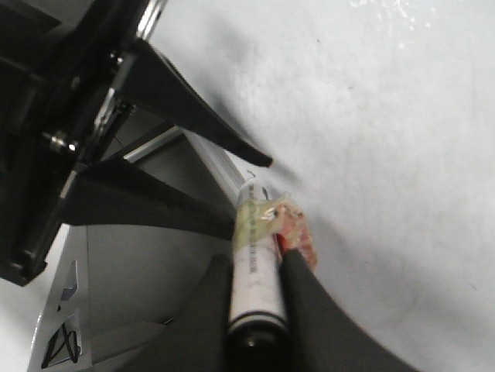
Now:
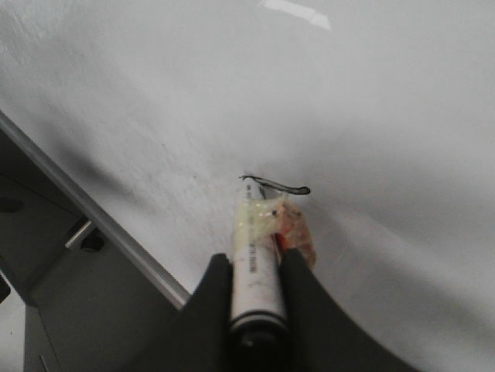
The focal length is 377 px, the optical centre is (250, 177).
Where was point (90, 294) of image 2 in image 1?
[125, 228]
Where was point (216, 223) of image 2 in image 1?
[391, 156]
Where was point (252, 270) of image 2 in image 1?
moved
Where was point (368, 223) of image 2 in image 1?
out of view
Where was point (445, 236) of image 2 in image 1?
out of view
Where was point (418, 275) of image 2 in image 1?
out of view
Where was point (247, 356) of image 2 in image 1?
on the gripper
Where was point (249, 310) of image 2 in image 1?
moved
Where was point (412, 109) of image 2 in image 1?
out of view
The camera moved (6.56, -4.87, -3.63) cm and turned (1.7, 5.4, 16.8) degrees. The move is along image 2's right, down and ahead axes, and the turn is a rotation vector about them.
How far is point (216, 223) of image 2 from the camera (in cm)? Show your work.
Same point in image 1: (391, 156)
Lens distortion: small
Corrected for the turn = (391, 156) rotated by (-1.7, -5.4, -16.8) degrees = (342, 134)
Parallax in x = 342 - 216 = 126 px
Pixels from centre = 342 - 250 = 92 px
Depth = (focal length * move right - pixels from centre * move ahead) / parallax = (377 * 6.56 - 92 * (-3.63)) / 126 = (2473.12 - (-333.96)) / 126 = 2807.08 / 126 = 22.3 cm
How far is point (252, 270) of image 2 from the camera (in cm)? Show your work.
Same point in image 1: it moved, so can't triangulate
Estimated depth: about 9.6 cm
